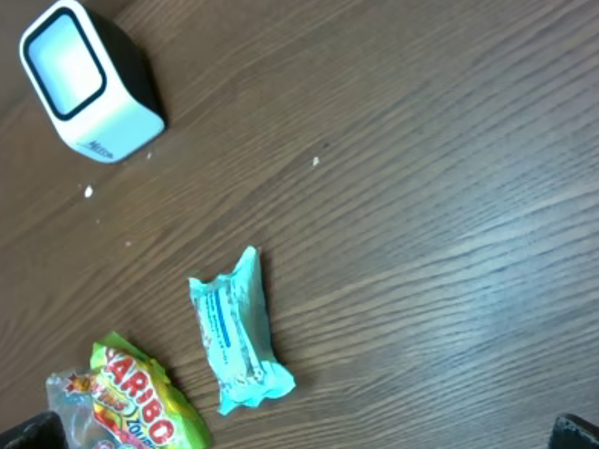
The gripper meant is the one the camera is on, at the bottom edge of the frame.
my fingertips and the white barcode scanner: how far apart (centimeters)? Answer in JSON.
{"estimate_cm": 44.9}
